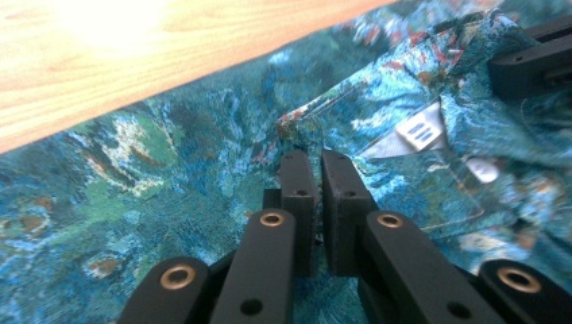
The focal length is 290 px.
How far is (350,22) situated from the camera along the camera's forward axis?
15.5cm

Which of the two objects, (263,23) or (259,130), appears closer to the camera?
(259,130)

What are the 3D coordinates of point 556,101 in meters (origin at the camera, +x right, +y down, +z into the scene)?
(0.141, -0.031, 0.151)

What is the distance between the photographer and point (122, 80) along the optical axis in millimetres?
154

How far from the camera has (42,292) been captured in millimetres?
86

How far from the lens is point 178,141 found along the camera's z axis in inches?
4.74

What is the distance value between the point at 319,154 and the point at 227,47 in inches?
3.87

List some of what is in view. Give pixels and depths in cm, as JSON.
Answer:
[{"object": "small white label", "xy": [421, 134], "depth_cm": 13.5}]

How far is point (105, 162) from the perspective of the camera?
113mm

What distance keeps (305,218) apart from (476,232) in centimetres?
6.3

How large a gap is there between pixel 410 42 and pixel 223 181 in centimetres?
12.4

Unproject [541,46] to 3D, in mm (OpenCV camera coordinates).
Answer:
(116, -52, 132)

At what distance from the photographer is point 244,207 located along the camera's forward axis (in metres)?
0.108

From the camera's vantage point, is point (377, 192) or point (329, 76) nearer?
point (377, 192)

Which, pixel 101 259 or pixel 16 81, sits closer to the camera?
pixel 101 259

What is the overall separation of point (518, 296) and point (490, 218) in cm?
6.0

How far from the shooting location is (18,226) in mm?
95

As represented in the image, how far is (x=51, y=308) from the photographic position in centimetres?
8.5
